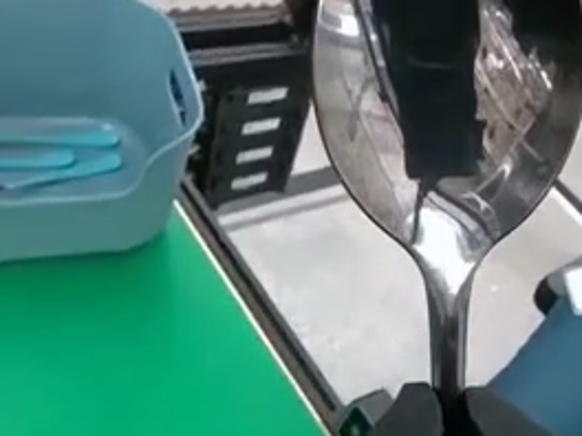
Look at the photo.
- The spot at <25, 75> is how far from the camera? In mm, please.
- The camera is 606 millimeters from the spot at <25, 75>.
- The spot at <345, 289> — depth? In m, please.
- The camera is 1.775 meters from the spot at <345, 289>.
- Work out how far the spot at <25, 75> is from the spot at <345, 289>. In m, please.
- Roughly 1.253 meters in a straight line.
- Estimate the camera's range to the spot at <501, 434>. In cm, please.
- Looks like 8.2 centimeters.
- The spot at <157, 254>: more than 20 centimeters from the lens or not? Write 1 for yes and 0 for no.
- 1
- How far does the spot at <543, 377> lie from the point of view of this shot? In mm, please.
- The spot at <543, 377> sits about 749 millimeters away.
